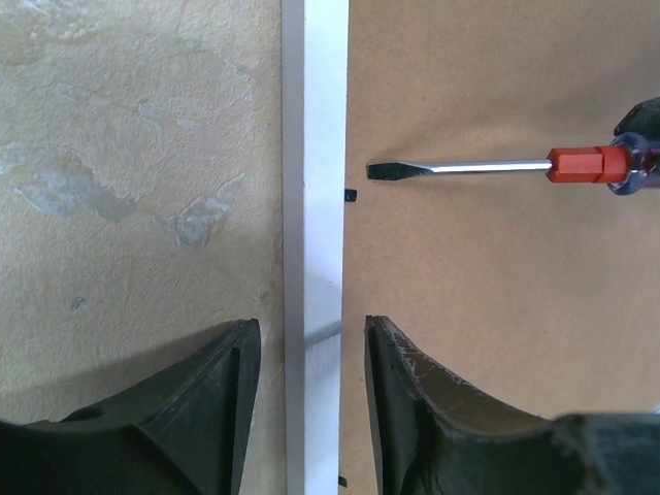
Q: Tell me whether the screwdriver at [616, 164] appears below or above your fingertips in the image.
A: Above
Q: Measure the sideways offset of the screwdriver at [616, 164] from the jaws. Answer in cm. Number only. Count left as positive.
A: -9.9
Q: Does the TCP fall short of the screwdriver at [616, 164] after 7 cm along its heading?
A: No
